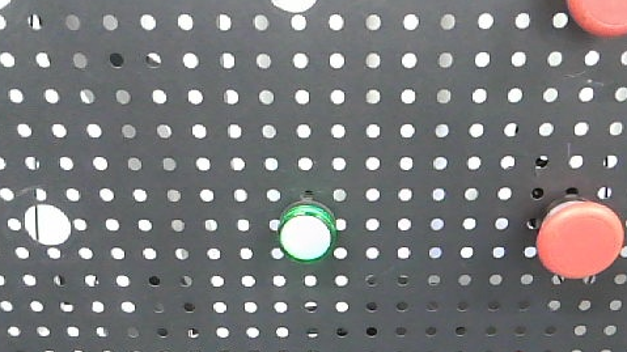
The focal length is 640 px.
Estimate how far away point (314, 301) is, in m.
0.335
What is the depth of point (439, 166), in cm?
30.1
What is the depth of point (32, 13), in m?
0.272
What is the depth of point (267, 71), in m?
0.282
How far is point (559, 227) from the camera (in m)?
0.292
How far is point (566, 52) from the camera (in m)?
0.281
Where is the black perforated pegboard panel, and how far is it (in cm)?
(258, 249), 32.1 cm
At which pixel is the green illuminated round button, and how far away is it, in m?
(306, 230), 0.302 m
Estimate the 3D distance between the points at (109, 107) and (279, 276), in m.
0.112
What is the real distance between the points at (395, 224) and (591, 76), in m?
0.111
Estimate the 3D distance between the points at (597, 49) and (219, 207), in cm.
18.6
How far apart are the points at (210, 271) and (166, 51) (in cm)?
10.7
